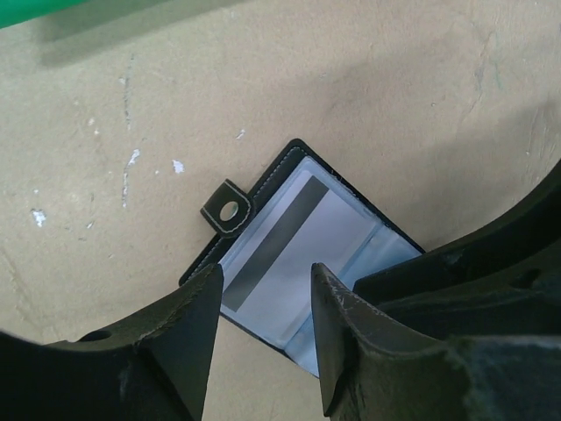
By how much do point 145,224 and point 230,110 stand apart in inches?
2.93

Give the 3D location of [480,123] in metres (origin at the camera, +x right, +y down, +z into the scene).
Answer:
(0.124, -0.057, 0.214)

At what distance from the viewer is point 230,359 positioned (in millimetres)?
202

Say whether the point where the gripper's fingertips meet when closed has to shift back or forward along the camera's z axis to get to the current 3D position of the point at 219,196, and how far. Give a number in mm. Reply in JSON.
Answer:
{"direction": "forward", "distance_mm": 32}

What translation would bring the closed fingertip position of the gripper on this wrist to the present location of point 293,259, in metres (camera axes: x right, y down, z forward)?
(0.013, 0.001, 0.043)

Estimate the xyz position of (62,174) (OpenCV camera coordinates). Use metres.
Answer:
(-0.109, -0.019, 0.165)

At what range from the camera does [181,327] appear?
8.4 cm

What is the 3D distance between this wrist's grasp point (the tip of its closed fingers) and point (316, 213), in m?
0.055

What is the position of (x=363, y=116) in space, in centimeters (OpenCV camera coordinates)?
(4.5, -5.6, 19.5)

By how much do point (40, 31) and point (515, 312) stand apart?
21.9cm

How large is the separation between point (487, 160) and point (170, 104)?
0.197m

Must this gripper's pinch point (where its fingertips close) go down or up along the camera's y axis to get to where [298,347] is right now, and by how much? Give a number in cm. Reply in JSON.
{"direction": "down", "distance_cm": 5.4}

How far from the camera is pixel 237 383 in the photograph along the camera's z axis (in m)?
0.206

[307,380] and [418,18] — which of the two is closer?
[418,18]

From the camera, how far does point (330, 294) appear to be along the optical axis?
104mm

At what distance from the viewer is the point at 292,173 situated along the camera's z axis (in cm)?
18.5

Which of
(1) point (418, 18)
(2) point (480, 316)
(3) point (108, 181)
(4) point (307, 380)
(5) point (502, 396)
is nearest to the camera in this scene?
(5) point (502, 396)

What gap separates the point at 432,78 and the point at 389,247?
10.4 cm

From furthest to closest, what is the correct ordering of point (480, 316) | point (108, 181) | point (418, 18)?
point (418, 18), point (108, 181), point (480, 316)

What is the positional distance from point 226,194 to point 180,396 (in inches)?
4.42

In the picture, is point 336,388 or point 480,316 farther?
point 480,316

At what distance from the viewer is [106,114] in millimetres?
165

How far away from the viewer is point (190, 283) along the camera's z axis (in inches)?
4.51

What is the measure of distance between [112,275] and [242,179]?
8.5cm

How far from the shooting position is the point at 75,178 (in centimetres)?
16.7

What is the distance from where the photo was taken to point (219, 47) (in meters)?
0.172

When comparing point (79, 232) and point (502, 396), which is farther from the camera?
point (79, 232)
